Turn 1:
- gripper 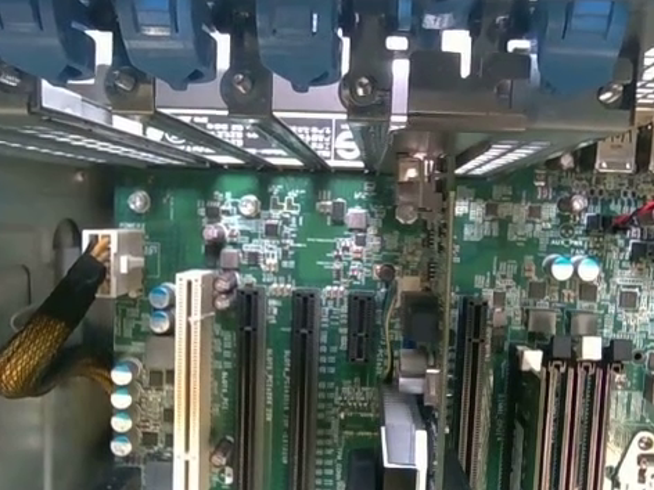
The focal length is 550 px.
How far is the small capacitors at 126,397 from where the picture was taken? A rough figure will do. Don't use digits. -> two hundred seven millimetres
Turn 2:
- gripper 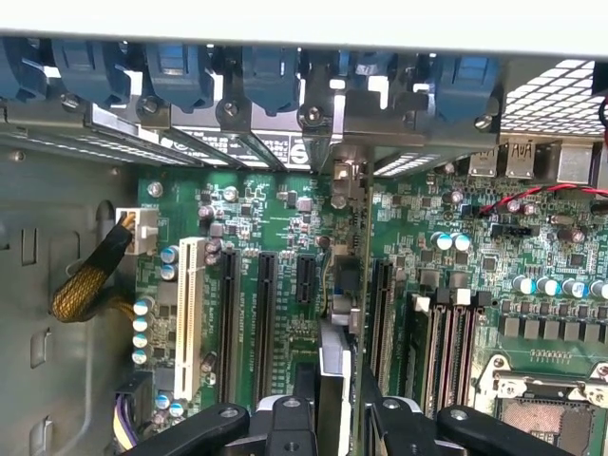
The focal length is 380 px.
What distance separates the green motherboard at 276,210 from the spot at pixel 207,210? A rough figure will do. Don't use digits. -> thirty-seven millimetres
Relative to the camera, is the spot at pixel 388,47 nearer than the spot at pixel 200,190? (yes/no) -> yes
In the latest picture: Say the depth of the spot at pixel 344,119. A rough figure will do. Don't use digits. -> ninety-one millimetres
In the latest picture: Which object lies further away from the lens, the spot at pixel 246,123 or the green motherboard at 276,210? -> the green motherboard at 276,210
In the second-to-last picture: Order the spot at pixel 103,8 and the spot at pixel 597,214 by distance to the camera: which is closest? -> the spot at pixel 103,8
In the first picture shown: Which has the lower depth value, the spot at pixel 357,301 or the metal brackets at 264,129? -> the metal brackets at 264,129
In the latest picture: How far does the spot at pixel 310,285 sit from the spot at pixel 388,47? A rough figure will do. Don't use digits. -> one hundred fifty-nine millimetres
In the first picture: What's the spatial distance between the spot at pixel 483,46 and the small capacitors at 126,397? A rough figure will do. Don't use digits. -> one hundred eighty millimetres
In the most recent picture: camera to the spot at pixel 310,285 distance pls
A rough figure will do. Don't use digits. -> one hundred ninety-nine millimetres
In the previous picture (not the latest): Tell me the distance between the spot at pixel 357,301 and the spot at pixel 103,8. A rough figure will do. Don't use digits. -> one hundred thirty-one millimetres
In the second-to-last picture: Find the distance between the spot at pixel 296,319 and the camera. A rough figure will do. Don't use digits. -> two hundred three millimetres
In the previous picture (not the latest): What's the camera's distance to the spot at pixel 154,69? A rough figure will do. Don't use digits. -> eighty-five millimetres
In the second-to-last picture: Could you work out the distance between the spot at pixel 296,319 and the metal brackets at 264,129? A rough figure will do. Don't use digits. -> one hundred six millimetres
